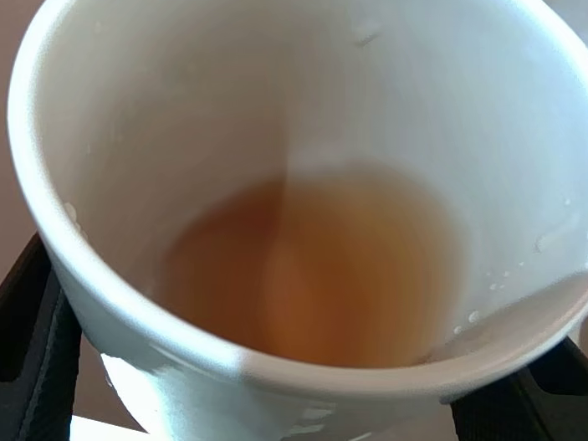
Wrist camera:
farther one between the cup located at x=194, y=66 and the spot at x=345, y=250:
spot at x=345, y=250
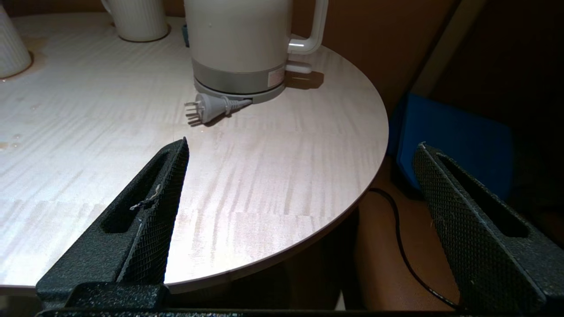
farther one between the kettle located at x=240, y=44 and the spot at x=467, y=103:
spot at x=467, y=103
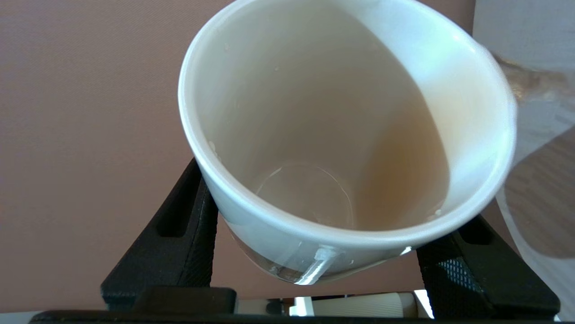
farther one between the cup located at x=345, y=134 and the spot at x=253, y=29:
cup located at x=345, y=134
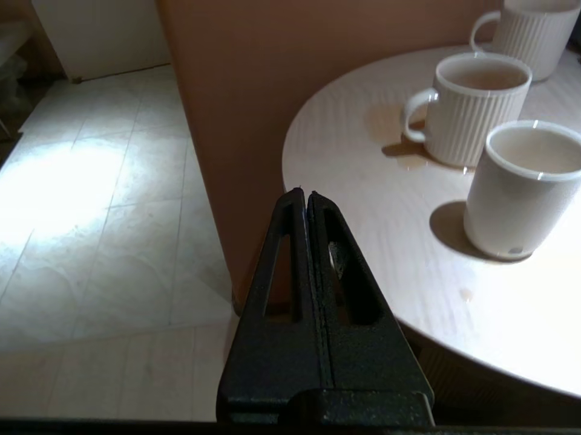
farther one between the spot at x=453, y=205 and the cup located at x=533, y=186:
spot at x=453, y=205
